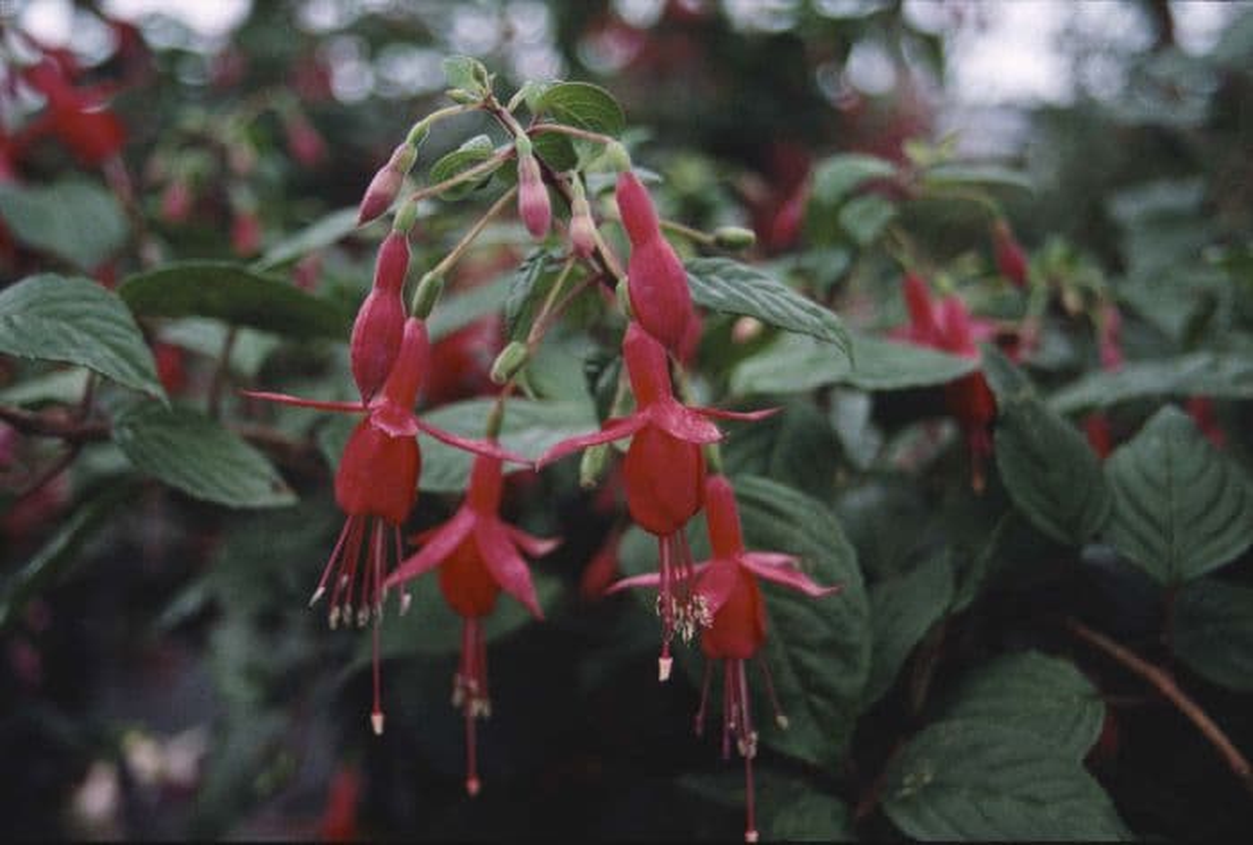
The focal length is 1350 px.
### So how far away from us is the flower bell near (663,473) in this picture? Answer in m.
0.234

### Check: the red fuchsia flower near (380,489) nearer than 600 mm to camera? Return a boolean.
true

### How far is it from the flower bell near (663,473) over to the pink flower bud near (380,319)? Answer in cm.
5.6

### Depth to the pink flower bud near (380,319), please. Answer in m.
0.236

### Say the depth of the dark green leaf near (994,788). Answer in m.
0.259

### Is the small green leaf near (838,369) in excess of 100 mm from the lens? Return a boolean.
true

